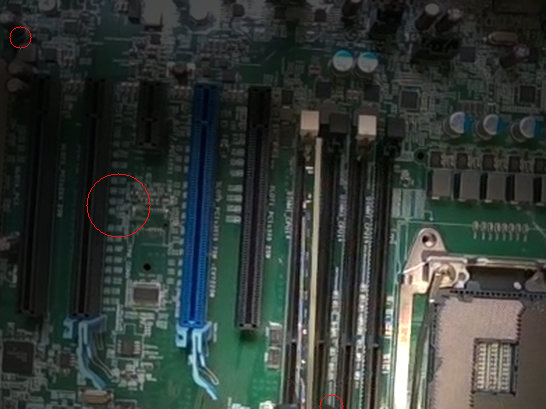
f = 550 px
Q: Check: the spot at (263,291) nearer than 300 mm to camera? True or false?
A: true
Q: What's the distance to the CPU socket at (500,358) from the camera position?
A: 211 mm or so.
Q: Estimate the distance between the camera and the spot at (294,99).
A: That's 215 mm.
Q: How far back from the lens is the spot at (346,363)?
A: Somewhere near 207 mm.
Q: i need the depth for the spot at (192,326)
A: Estimated at 200 mm.
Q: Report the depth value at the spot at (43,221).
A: Around 206 mm.
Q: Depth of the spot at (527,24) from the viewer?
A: 218 mm.
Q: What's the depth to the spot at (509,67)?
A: The camera is 215 mm from the spot at (509,67).
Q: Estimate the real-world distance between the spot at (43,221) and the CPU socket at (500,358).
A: Roughly 183 mm.
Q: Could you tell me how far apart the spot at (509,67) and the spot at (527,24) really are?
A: About 19 mm, straight-line.
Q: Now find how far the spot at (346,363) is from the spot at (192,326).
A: About 60 mm apart.
